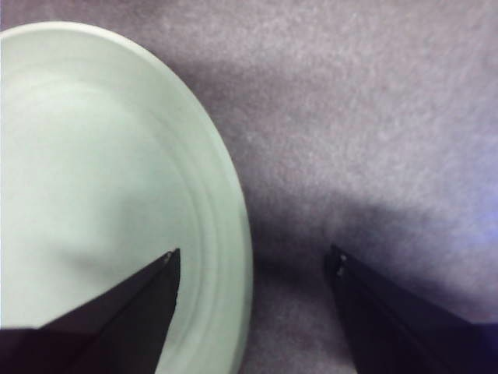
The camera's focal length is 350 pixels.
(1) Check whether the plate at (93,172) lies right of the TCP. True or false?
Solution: false
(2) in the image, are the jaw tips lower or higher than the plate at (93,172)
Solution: lower
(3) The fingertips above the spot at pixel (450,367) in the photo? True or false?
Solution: true
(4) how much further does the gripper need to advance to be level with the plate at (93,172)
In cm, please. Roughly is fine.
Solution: about 4 cm
